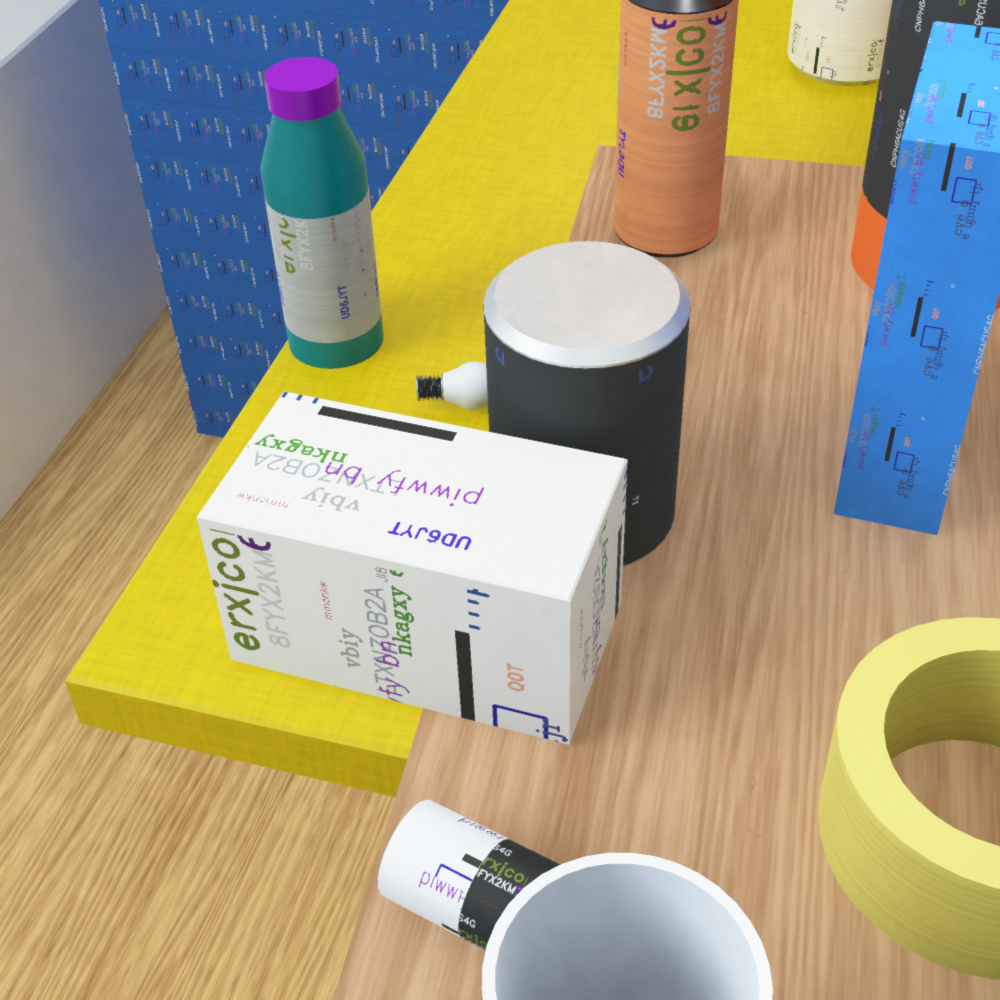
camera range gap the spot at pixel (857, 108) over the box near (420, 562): 360 mm
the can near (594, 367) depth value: 489 mm
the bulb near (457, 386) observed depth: 626 mm
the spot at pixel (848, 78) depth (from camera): 835 mm
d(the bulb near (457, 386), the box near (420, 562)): 175 mm
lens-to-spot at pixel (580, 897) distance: 370 mm
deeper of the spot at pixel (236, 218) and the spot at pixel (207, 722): the spot at pixel (236, 218)
